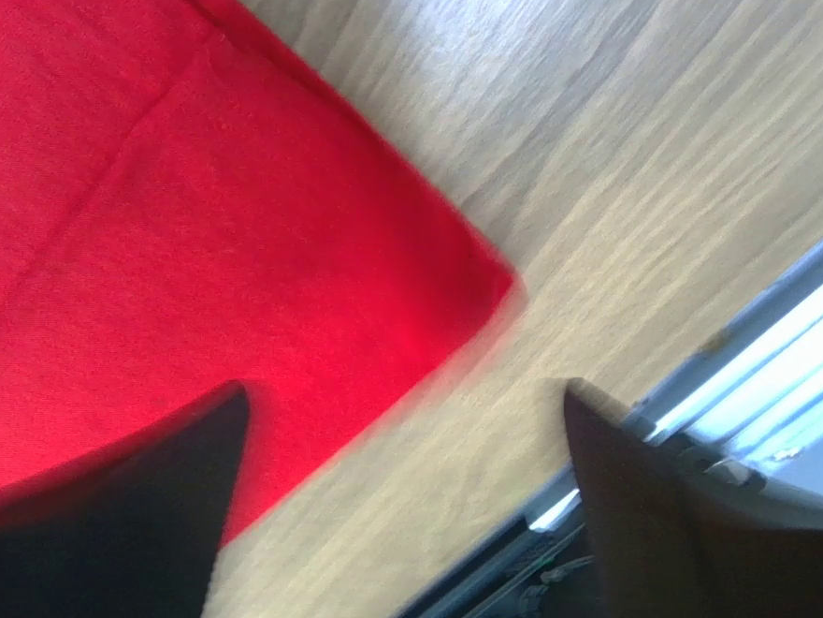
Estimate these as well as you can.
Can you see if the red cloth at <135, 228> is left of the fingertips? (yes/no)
yes
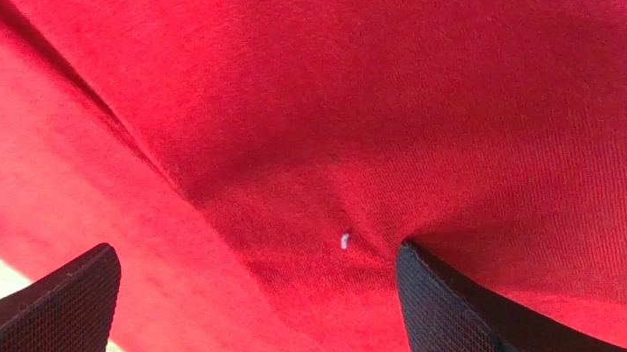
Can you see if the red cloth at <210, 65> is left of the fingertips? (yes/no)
yes
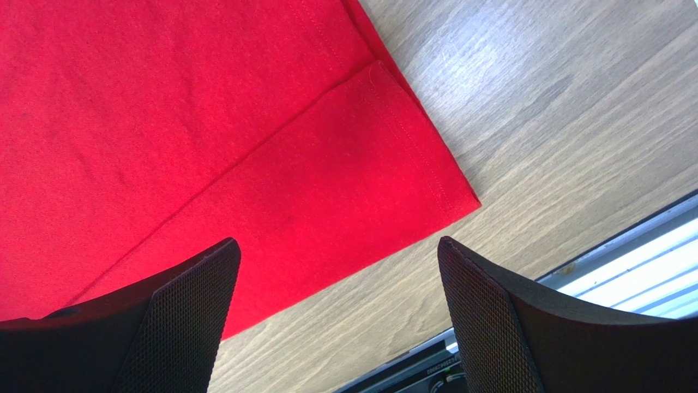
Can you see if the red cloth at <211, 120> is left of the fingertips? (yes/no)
yes
